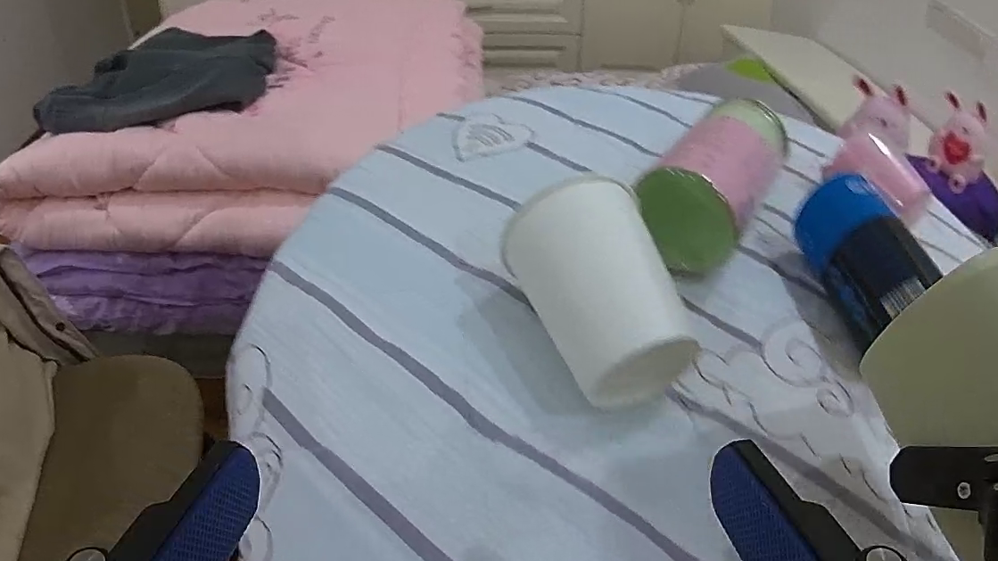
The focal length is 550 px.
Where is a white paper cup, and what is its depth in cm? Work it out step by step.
Position in the image: (580, 250)
Endpoints: (550, 188), (647, 400)
Size in pixels = sqrt((647 - 550)**2 + (400 - 188)**2) = 233 px
True size ~ 10.2 cm
Distance from the camera = focal length * true size / size in pixels = 550 * 10.2 / 233 = 24.1 cm
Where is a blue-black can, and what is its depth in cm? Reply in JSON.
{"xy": [872, 269], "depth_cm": 23.0}
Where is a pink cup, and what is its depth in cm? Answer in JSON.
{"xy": [867, 157], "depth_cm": 31.0}
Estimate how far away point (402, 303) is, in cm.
27.8
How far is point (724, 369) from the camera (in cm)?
24.6
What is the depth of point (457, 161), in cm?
37.9
